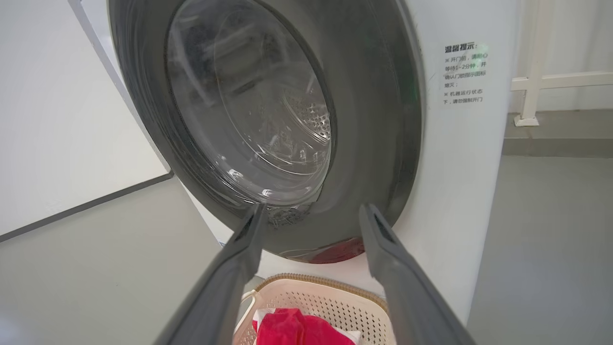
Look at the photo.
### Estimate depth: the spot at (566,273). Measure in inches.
17.9in

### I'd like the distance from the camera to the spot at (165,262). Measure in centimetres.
81.7cm

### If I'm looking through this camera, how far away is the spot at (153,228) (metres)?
1.029m

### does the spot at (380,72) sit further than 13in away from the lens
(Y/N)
N

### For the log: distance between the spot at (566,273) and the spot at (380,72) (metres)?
0.629m

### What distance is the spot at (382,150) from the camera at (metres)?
0.206m

